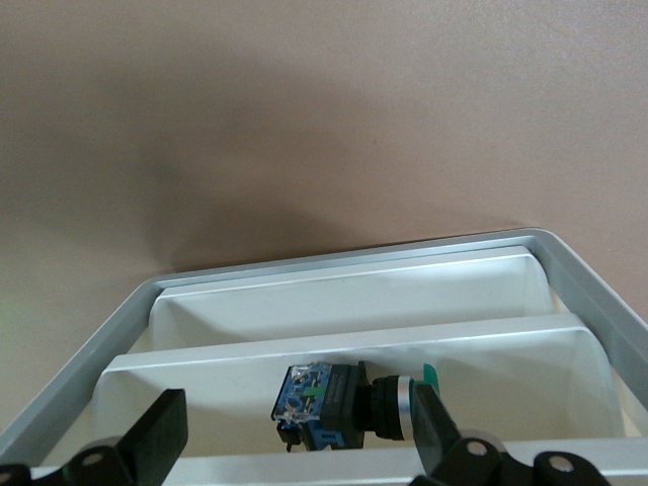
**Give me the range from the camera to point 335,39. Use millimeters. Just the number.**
210

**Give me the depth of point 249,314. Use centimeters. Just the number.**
27.3

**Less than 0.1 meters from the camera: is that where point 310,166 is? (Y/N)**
N

